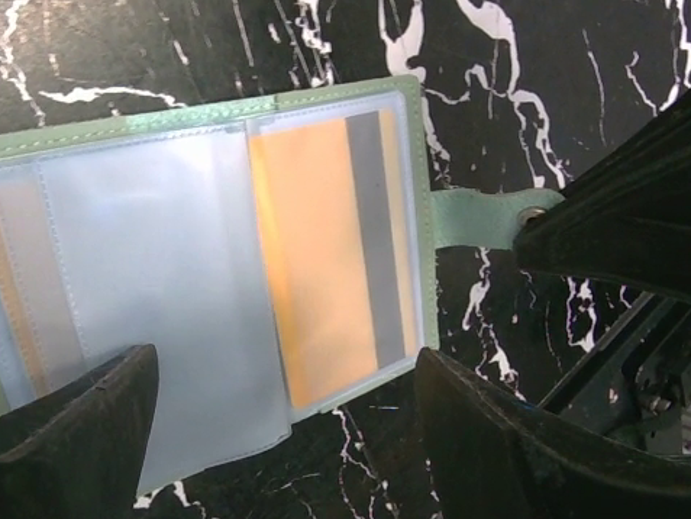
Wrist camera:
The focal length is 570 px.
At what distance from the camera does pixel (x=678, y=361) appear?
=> 35.8 centimetres.
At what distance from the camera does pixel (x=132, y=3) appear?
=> 14.2 centimetres.
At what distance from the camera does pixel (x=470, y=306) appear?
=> 23.9 centimetres.
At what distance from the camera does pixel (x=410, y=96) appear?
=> 19.7 centimetres.
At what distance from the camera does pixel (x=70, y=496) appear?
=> 8.4 centimetres.
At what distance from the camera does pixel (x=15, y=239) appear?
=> 12.9 centimetres.
